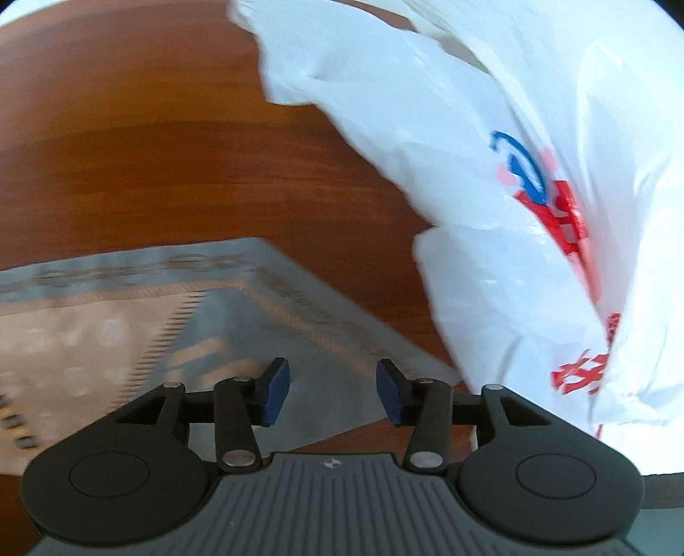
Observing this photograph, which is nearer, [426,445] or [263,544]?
[263,544]

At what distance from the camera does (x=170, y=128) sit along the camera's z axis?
0.602 feet

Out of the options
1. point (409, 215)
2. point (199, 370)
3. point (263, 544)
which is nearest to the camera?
point (263, 544)

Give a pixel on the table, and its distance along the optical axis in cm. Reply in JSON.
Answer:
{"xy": [171, 150], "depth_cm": 17.9}

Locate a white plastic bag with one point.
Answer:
(535, 214)

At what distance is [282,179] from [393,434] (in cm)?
17.9

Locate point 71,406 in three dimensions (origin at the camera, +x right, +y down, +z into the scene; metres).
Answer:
(-0.140, 0.063, 0.119)

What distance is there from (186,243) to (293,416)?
0.113 meters

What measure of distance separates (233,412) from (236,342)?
0.090 meters

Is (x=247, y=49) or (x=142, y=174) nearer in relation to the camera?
(x=142, y=174)

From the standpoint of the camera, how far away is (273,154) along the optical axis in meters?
0.205

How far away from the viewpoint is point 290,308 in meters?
0.178

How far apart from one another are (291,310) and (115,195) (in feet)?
0.438

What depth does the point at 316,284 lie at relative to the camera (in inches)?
7.43

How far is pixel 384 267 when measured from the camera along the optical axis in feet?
0.691

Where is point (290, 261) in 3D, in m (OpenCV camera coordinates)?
(-0.025, -0.016, 0.187)

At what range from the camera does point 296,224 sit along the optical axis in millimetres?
196

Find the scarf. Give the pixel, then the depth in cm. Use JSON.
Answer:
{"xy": [265, 317], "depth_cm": 17.2}

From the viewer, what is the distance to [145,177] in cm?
16.9

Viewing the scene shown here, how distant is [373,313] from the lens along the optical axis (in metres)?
0.198
